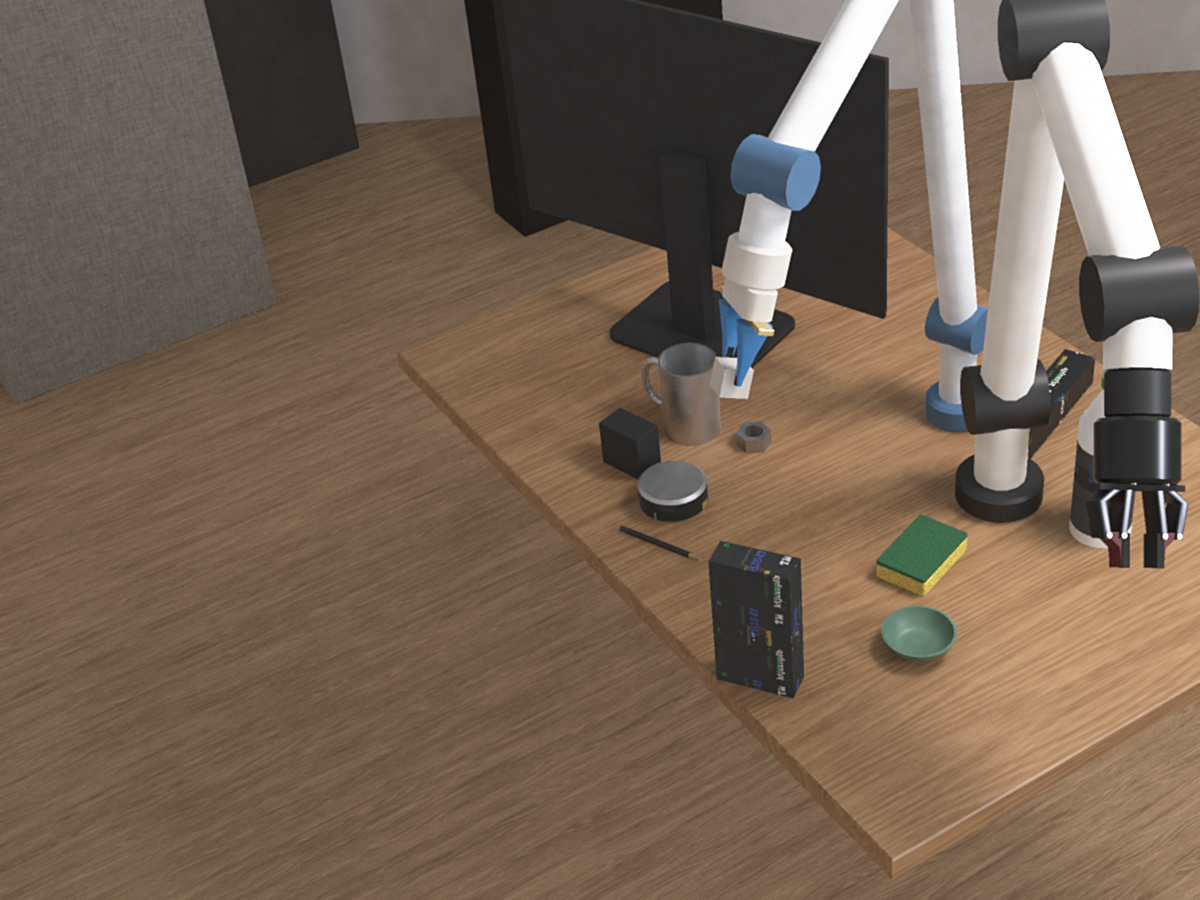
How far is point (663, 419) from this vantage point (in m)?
2.300

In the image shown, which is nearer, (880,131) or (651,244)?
(880,131)

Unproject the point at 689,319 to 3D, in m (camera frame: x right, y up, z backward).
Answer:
(0.122, 0.178, -2.449)

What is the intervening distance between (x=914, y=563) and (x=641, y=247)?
2.420m

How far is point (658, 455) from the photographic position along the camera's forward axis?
2.253m

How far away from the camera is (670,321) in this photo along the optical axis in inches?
98.43

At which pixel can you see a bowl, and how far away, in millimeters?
(919, 632), 1986 millimeters

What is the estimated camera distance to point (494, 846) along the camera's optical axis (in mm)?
2947

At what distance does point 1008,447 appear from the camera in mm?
2075

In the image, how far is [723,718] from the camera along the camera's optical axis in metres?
3.124

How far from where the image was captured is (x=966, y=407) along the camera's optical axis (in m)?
2.079

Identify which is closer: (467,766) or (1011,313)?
(1011,313)

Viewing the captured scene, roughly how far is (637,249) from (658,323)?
1.888 meters

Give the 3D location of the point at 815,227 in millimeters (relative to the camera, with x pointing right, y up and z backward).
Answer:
(270, 279, -2253)

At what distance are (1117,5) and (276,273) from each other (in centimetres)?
229.4

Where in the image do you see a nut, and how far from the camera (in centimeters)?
(753, 437), 226.1 centimeters

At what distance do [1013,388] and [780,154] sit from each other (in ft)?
1.585

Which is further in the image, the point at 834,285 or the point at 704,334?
the point at 704,334

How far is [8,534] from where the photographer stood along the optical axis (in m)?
3.709
